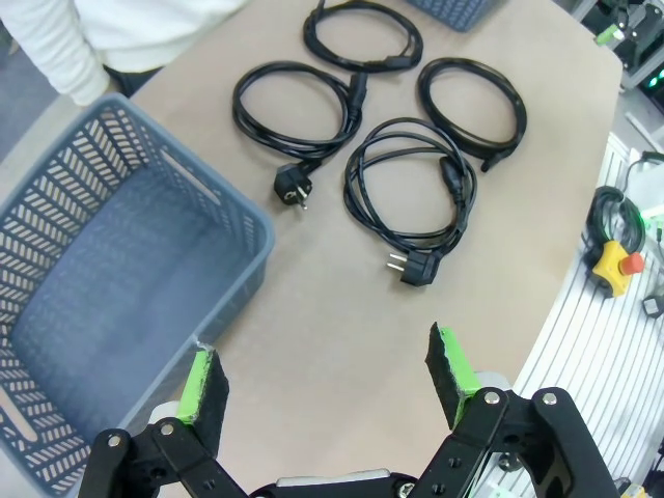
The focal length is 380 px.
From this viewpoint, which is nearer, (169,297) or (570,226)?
(169,297)

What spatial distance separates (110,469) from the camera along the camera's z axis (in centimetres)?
7.2

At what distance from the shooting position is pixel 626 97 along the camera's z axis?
1.57m

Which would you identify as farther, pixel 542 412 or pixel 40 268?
pixel 40 268

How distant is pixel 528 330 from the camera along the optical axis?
0.41 m

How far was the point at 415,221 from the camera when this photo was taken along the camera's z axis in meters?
0.42

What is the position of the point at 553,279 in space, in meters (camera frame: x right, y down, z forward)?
(0.281, 0.032, 0.427)

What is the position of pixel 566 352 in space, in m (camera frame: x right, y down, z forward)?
(0.405, 0.171, 0.555)

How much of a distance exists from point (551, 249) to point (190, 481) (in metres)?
0.49

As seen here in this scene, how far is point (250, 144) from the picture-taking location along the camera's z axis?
0.42 metres

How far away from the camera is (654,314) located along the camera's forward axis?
0.57m

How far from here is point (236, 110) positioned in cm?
42.0

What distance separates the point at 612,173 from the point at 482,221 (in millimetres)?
520

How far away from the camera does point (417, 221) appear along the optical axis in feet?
1.38

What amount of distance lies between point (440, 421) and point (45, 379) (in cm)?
44.5

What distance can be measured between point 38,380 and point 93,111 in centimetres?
30.0

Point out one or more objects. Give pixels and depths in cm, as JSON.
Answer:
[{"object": "plugged coil", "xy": [410, 191], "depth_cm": 43.1}, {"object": "yellow stop button", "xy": [611, 265], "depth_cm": 55.3}]
